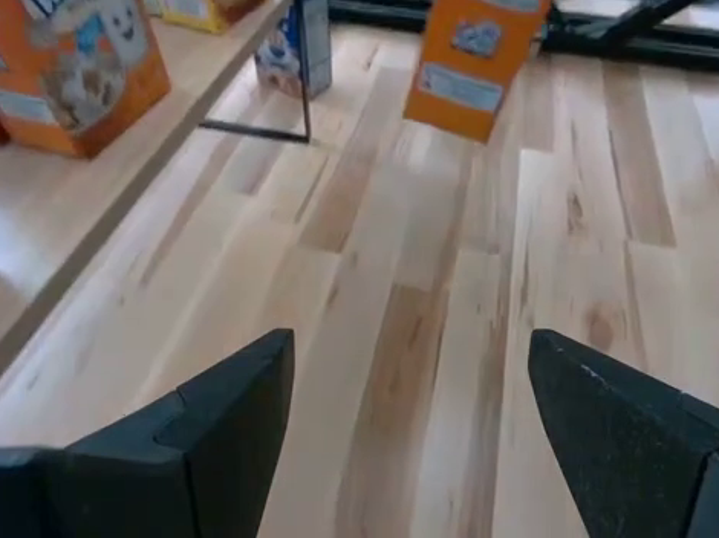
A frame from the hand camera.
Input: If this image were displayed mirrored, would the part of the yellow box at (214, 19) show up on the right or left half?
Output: right
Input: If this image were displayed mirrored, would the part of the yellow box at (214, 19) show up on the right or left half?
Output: right
